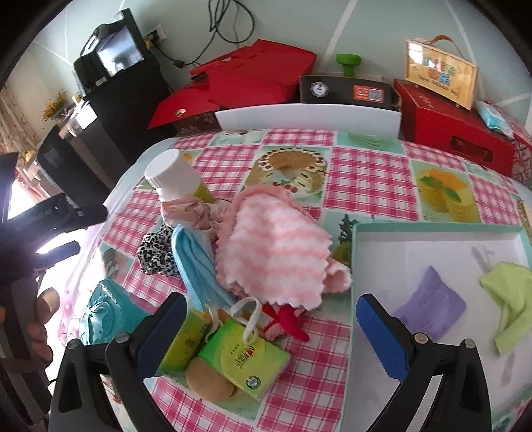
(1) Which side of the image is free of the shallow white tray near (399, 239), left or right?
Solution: left
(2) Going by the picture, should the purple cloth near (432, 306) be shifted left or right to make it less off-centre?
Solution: left
